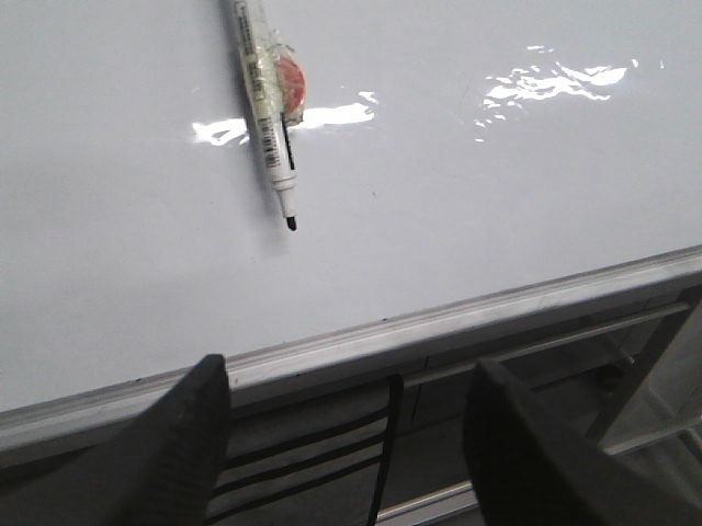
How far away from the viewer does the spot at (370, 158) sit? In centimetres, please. 30 centimetres
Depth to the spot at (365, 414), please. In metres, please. 0.43 metres
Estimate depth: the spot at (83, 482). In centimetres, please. 7 centimetres
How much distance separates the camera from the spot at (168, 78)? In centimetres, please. 26 centimetres
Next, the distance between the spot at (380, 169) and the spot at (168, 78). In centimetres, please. 12 centimetres
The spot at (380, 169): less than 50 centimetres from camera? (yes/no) yes
